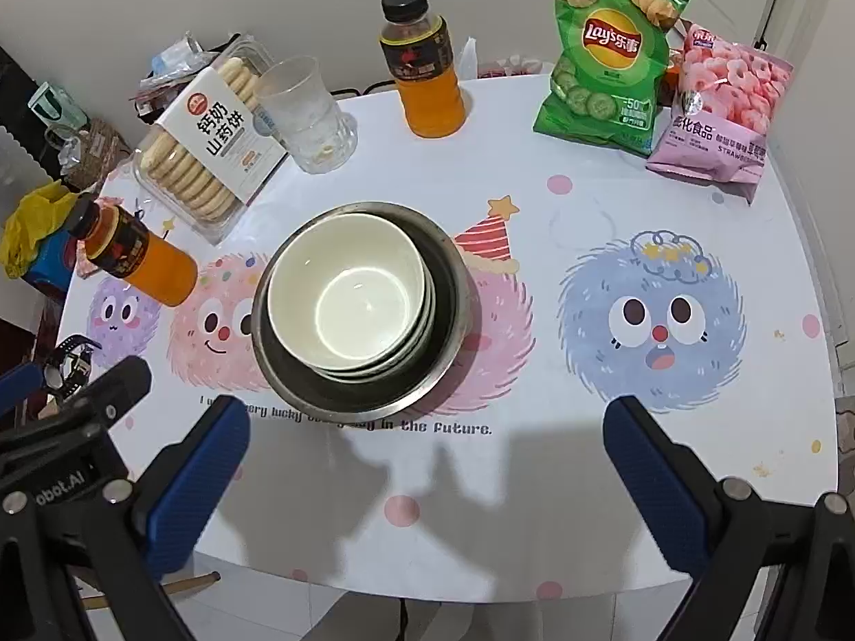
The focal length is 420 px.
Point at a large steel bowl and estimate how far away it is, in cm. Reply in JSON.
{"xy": [323, 398], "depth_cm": 31.4}
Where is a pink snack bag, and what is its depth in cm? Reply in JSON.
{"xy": [731, 88], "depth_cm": 28.6}
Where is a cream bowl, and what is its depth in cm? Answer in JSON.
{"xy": [346, 299], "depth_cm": 32.7}
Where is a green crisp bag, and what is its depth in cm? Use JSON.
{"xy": [613, 20], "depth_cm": 30.7}
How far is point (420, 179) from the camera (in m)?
0.421
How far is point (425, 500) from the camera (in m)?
0.303
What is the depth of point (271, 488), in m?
0.329
